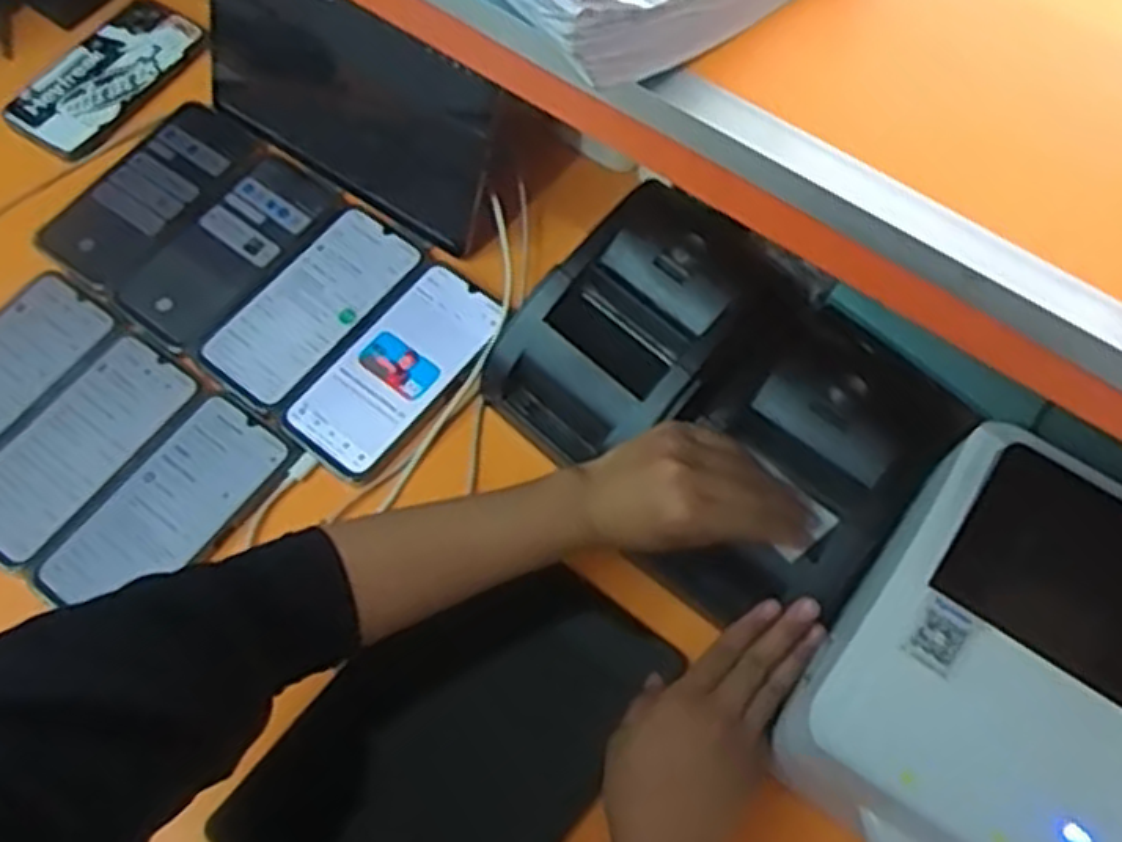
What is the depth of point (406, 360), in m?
0.68
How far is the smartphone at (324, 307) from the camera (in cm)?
71.0
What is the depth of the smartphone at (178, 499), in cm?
64.0
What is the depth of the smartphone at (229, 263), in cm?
73.0
